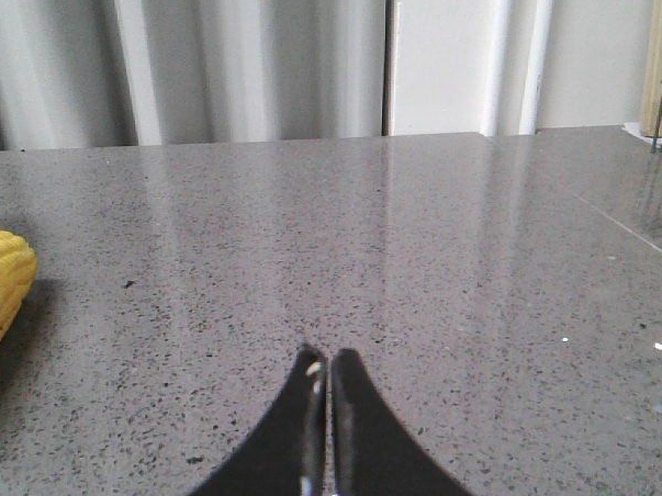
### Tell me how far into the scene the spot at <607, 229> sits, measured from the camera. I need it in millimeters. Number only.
408

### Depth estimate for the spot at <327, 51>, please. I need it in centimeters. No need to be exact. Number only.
64

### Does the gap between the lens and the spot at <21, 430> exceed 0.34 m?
nope

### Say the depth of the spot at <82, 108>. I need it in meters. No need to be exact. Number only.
0.63

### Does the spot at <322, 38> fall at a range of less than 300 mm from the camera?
nope

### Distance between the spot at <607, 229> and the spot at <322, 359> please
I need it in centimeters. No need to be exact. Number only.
37

